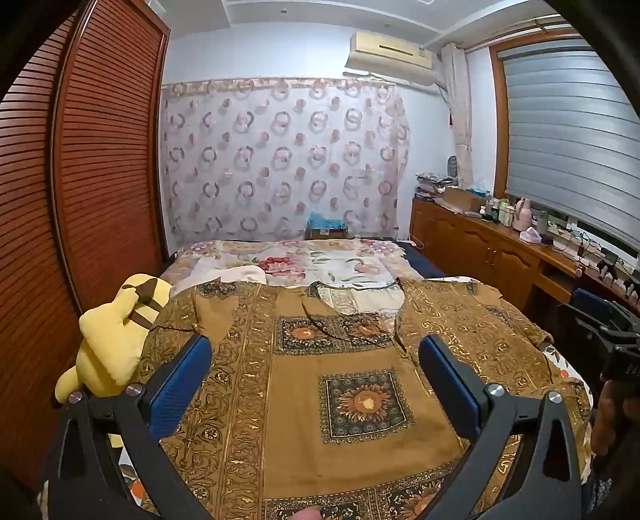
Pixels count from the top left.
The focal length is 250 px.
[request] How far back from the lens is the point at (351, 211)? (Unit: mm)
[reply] Approximately 2209 mm.
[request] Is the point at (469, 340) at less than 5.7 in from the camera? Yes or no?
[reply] No.
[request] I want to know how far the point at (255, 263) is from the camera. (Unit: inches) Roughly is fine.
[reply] Approximately 49 in.
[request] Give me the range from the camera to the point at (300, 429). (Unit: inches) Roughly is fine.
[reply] Approximately 8 in.
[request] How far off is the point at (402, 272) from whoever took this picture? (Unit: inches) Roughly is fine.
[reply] Approximately 47 in.
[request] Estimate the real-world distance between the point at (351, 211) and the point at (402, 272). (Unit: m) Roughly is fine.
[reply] Approximately 1.15 m.
